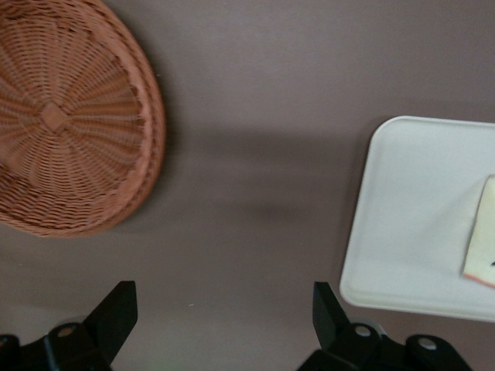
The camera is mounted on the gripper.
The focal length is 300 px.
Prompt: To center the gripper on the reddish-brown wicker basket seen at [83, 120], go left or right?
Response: left

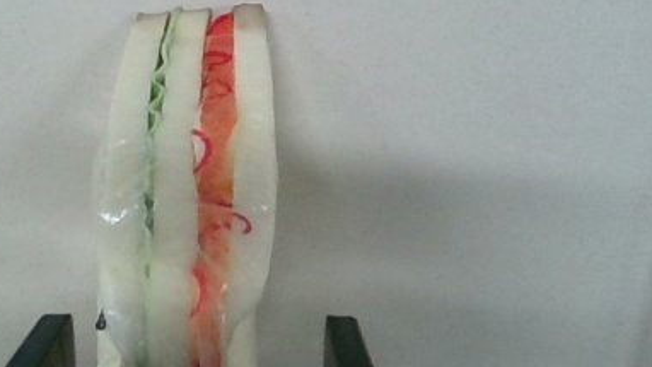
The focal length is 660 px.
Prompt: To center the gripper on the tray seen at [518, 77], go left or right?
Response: right

